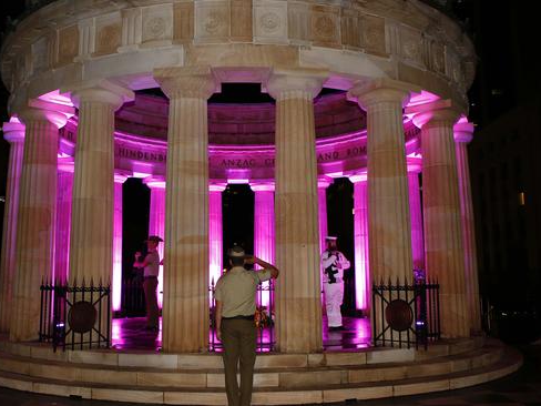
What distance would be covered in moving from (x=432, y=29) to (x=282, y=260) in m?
9.16

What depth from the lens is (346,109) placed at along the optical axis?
27.3 meters

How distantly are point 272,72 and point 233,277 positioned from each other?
726cm

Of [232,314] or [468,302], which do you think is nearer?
[232,314]

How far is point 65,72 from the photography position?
16266 mm

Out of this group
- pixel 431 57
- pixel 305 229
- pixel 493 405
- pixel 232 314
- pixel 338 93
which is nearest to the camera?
pixel 232 314

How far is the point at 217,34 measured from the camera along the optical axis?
15.0 m

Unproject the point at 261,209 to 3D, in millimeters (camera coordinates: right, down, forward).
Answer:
(-507, 325, 28956)

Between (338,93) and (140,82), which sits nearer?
(140,82)

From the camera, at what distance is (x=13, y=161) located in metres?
20.1

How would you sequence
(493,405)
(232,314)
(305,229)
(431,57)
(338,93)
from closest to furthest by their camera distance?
(232,314), (493,405), (305,229), (431,57), (338,93)

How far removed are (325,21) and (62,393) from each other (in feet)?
39.3

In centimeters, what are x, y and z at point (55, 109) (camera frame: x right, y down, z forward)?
(-721, -315, 1799)

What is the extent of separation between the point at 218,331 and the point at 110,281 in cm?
659

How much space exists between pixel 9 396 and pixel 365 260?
1854 centimetres

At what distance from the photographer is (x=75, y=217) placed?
15670 millimetres

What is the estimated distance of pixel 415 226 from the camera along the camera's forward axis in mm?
26546

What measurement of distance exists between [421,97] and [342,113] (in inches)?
356

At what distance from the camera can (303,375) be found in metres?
12.8

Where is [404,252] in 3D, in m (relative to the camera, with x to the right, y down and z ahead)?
(3.94, 1.46, 16.39)

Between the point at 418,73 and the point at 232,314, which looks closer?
the point at 232,314

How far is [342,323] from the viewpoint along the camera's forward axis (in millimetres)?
22736

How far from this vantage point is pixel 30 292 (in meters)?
17.1
